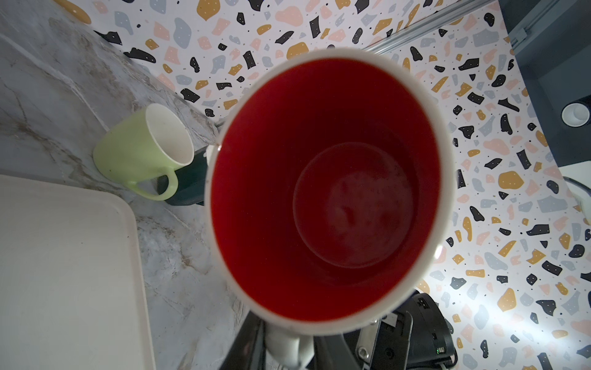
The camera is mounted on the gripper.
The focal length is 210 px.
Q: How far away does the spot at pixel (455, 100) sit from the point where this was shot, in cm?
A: 64.9 cm
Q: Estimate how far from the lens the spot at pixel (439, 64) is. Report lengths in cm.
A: 66.0 cm
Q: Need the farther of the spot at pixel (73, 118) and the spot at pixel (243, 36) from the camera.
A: the spot at pixel (243, 36)
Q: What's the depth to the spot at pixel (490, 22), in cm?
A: 64.0 cm
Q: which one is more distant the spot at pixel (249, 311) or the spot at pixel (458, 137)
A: the spot at pixel (458, 137)
